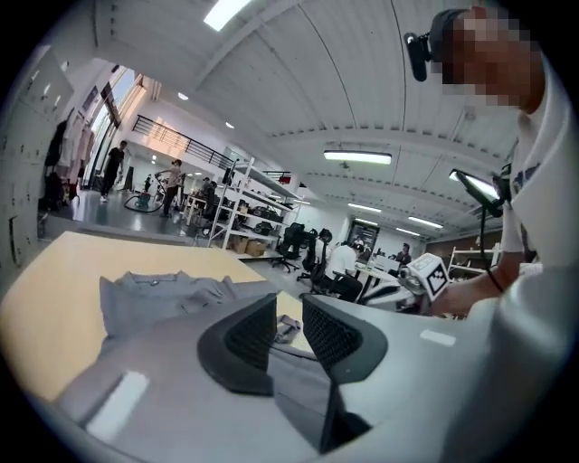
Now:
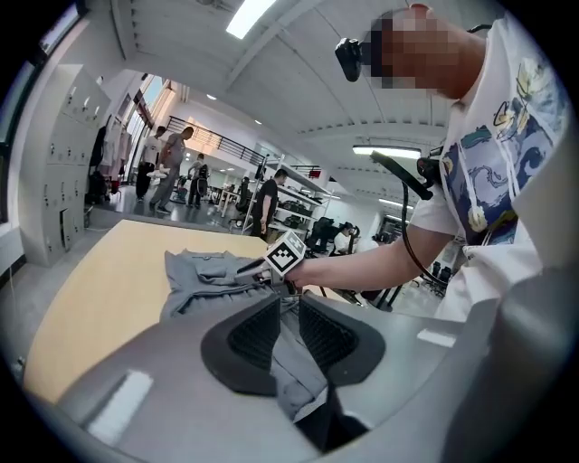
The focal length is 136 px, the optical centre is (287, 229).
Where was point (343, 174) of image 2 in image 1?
[313, 179]
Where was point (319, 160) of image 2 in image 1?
[290, 165]
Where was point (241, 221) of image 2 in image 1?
[207, 229]
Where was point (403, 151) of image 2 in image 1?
[374, 156]
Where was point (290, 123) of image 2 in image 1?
[262, 126]
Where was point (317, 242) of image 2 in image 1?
[290, 249]
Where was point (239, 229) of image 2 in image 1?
[205, 238]
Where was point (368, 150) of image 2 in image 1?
[339, 155]
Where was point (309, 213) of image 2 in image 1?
[280, 219]
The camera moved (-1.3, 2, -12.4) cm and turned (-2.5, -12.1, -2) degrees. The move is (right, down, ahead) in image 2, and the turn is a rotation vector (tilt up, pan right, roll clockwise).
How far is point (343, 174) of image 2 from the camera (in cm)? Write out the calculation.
Match in image 1: (313, 179)
Lens distortion: small
Without the rotation = (313, 179) rotated by (2.5, 12.1, 2) degrees = (347, 170)
Parallax in x = 347 − 343 = 4 px, too small to triangulate
Depth by eye ≈ 405.5 cm
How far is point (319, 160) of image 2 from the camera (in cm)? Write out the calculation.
Match in image 1: (290, 165)
Lens distortion: small
Without the rotation = (290, 165) rotated by (2.5, 12.1, 2) degrees = (322, 156)
Parallax in y = 156 − 160 = -4 px, too small to triangulate
Depth by eye ≈ 372.5 cm
